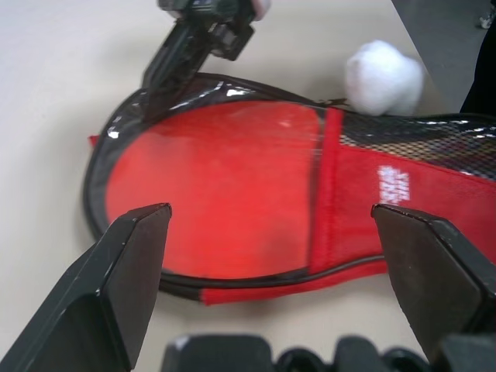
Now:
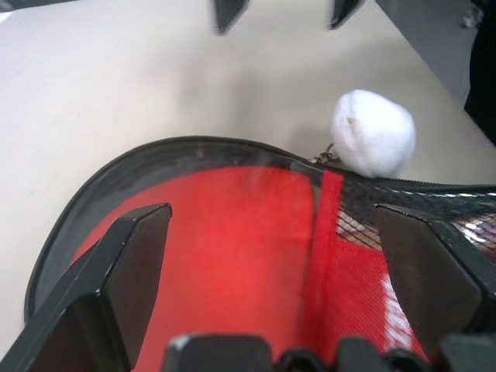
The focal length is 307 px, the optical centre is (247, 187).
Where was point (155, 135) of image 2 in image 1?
hidden
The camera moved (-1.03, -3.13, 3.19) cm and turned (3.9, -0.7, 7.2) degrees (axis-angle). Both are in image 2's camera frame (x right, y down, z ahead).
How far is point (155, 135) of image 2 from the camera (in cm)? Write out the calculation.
Match in image 1: hidden, so can't triangulate
Estimated depth ≈ 25.5 cm
